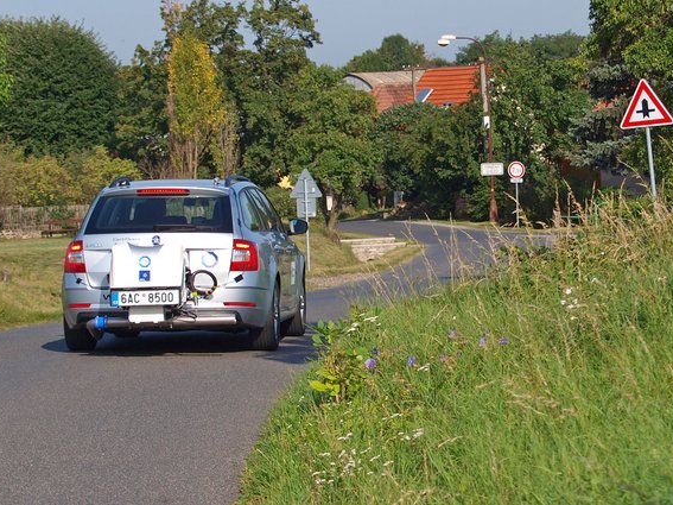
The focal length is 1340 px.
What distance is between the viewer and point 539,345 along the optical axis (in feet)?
23.8

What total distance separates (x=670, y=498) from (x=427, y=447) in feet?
6.28

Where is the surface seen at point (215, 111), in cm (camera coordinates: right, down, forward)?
(-467, -545, 5156)

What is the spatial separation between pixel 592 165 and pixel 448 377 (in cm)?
4743

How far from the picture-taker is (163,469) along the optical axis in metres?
7.42

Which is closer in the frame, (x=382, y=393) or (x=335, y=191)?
(x=382, y=393)

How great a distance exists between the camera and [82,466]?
7526mm

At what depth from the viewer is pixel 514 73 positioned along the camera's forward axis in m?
70.9

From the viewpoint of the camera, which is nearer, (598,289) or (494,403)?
(494,403)

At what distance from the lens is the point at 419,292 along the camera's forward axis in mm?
12115

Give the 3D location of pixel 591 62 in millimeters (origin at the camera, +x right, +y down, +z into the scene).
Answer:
(9569, -7122, 50342)

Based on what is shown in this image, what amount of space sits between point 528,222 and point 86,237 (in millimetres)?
4545

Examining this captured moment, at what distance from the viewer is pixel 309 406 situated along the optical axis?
8.32 m

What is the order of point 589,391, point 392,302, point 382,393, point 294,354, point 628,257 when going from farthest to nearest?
point 294,354, point 392,302, point 628,257, point 382,393, point 589,391

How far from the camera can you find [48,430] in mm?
8714

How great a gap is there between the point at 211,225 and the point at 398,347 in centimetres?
500

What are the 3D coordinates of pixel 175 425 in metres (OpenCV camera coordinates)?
(-1.07, 1.15, 8.86)

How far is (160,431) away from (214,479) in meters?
1.52

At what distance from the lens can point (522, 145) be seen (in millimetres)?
70661

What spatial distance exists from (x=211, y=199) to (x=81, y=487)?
21.7ft

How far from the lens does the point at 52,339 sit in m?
16.1

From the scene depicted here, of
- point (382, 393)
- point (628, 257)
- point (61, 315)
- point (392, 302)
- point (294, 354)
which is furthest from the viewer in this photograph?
point (61, 315)
